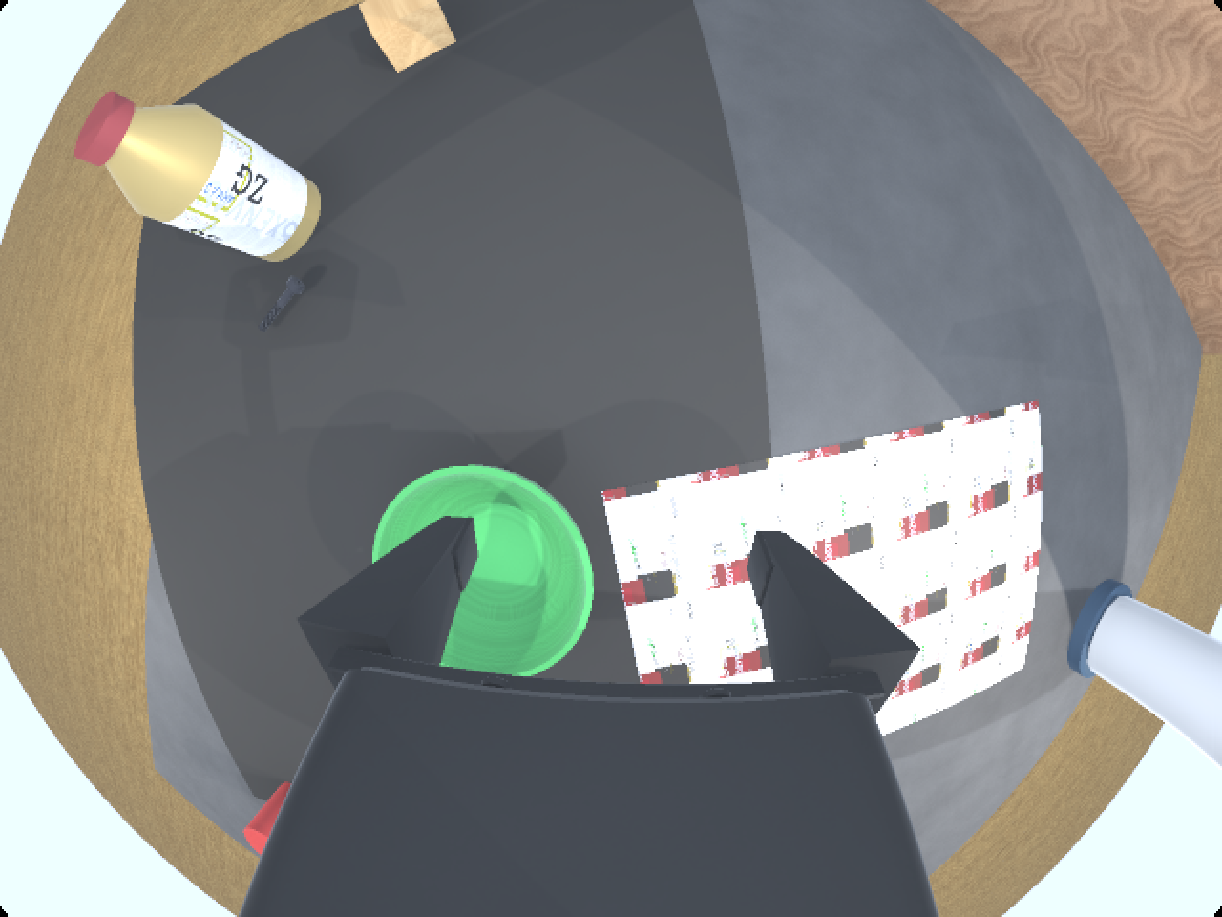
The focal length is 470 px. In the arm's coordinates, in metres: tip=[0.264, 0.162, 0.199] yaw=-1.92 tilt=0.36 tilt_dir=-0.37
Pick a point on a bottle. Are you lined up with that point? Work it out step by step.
Bottle: pixel (201, 176)
Where the gripper would land: (614, 478)
Gap right in the image: about -0.186 m
Gap up in the image: about 0.136 m
Image right, in the arm's axes = (cos(yaw), sin(yaw)) = (cos(-1.92), sin(-1.92)) = (-0.342, -0.940)
Image up, in the arm's axes = (-sin(yaw), cos(yaw)) = (0.940, -0.342)
Move = gap right * image right + gap up * image up = -0.186 * (-0.342, -0.940) + 0.136 * (0.940, -0.342) = (0.191, 0.128) m
New position = tip + move = (0.264, 0.162) + (0.191, 0.128) = (0.455, 0.290) m
Distance to move = sqrt(0.191^2 + 0.128^2) = 0.230 m
Lined up (within 0.02 m)? 0.230 >= 0.02, so no
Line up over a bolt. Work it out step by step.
Bolt: pixel (281, 302)
Where the gripper would land: (614, 478)
Gap right in the image: about -0.196 m
Gap up in the image: about 0.093 m
Image right, in the arm's axes = (cos(yaw), sin(yaw)) = (cos(-1.92), sin(-1.92)) = (-0.342, -0.940)
Image up, in the arm's axes = (-sin(yaw), cos(yaw)) = (0.940, -0.342)
Move = gap right * image right + gap up * image up = -0.196 * (-0.342, -0.940) + 0.093 * (0.940, -0.342) = (0.154, 0.152) m
New position = tip + move = (0.264, 0.162) + (0.154, 0.152) = (0.418, 0.314) m
Distance to move = sqrt(0.154^2 + 0.152^2) = 0.216 m
Lined up before moving (within 0.02 m)? 0.216 >= 0.02, so no
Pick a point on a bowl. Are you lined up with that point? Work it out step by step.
Bowl: pixel (512, 568)
Where the gripper would land: (614, 478)
Gap right in the image: about -0.051 m
Gap up in the image: about -0.048 m
Image right, in the arm's axes = (cos(yaw), sin(yaw)) = (cos(-1.92), sin(-1.92)) = (-0.342, -0.940)
Image up, in the arm's axes = (-sin(yaw), cos(yaw)) = (0.940, -0.342)
Move = gap right * image right + gap up * image up = -0.051 * (-0.342, -0.940) + (-0.048) * (0.940, -0.342) = (-0.028, 0.064) m
New position = tip + move = (0.264, 0.162) + (-0.028, 0.064) = (0.236, 0.226) m
Distance to move = sqrt((-0.028)^2 + 0.064^2) = 0.070 m
Lined up (within 0.02 m)? 0.070 >= 0.02, so no
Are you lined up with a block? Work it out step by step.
Block: pixel (407, 29)
Where the gripper would land: (614, 478)
Gap right in the image: about -0.131 m
Gap up in the image: about 0.258 m
Image right, in the arm's axes = (cos(yaw), sin(yaw)) = (cos(-1.92), sin(-1.92)) = (-0.342, -0.940)
Image up, in the arm's axes = (-sin(yaw), cos(yaw)) = (0.940, -0.342)
Move = gap right * image right + gap up * image up = -0.131 * (-0.342, -0.940) + 0.258 * (0.940, -0.342) = (0.287, 0.035) m
New position = tip + move = (0.264, 0.162) + (0.287, 0.035) = (0.551, 0.197) m
Distance to move = sqrt(0.287^2 + 0.035^2) = 0.289 m
Lined up (within 0.02 m)? 0.289 >= 0.02, so no
